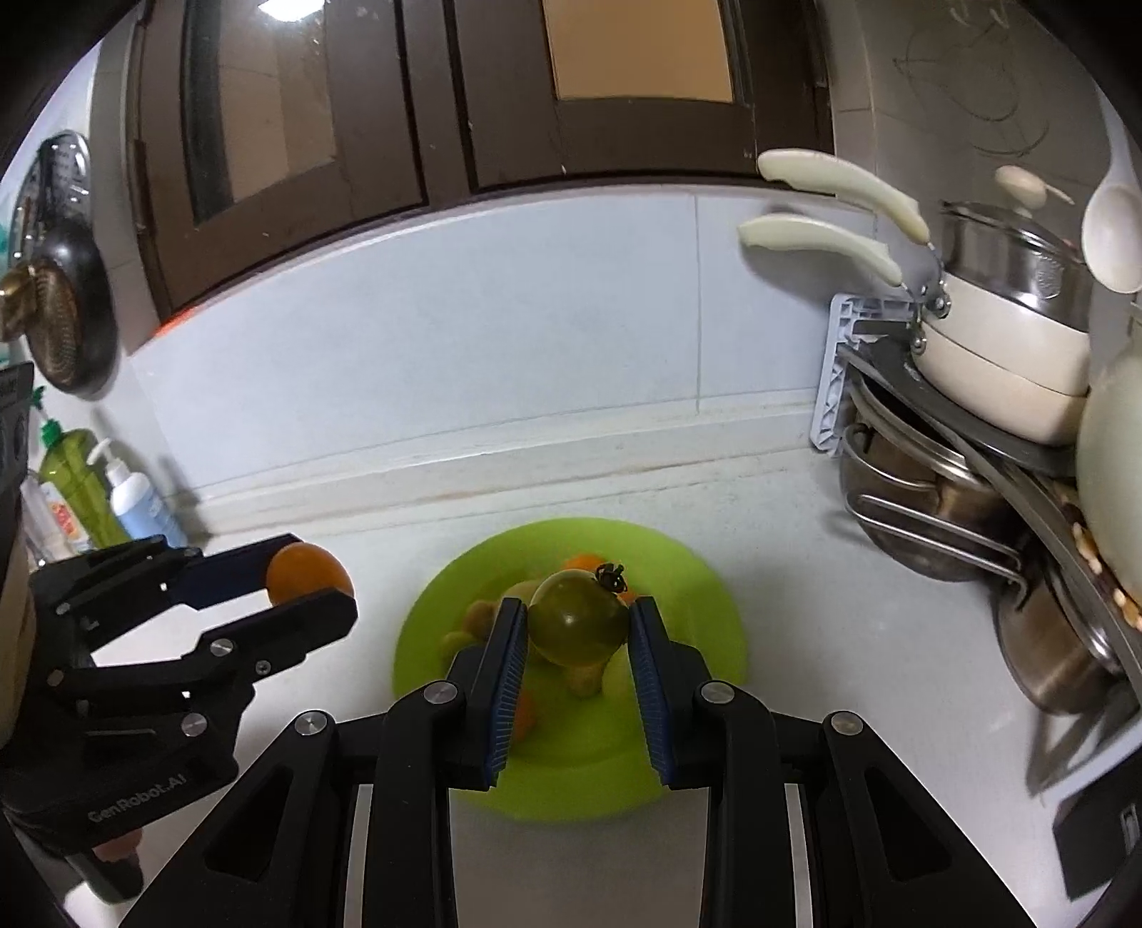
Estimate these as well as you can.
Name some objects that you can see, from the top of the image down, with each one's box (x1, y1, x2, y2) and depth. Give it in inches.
stainless steel pot: [841, 369, 1024, 588]; 9.5 in
green plate: [393, 518, 746, 822]; 8.2 in

